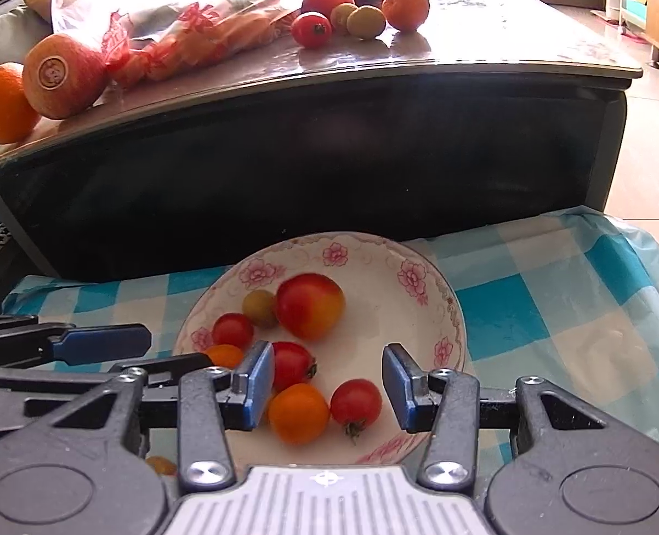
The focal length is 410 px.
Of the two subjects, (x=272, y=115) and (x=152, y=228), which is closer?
(x=272, y=115)

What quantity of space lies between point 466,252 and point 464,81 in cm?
12.7

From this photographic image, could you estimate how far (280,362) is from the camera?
232 mm

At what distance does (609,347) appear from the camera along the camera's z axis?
20.9cm

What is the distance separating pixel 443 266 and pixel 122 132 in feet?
0.858

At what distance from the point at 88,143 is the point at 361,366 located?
273 mm

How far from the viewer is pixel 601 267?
0.247 meters

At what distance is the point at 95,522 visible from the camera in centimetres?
4.1

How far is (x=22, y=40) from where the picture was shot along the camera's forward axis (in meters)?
0.890

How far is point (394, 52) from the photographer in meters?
0.233

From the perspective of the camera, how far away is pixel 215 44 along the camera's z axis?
279mm

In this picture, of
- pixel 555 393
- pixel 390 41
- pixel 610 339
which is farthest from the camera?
pixel 390 41

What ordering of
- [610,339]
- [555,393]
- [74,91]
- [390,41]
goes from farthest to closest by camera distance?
1. [74,91]
2. [390,41]
3. [610,339]
4. [555,393]

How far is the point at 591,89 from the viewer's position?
0.207m

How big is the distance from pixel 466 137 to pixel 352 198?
9.4 centimetres

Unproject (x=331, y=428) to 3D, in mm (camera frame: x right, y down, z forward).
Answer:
(2, 91, 219)

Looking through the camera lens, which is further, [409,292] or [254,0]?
[254,0]

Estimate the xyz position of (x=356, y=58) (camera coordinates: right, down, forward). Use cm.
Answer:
(1.7, -13.2, 23.4)

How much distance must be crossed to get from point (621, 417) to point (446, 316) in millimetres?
126

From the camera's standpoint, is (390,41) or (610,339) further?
(390,41)

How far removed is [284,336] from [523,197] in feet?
0.675

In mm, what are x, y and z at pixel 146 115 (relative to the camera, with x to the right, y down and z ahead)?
(-130, -108, 257)

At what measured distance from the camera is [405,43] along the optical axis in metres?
0.245
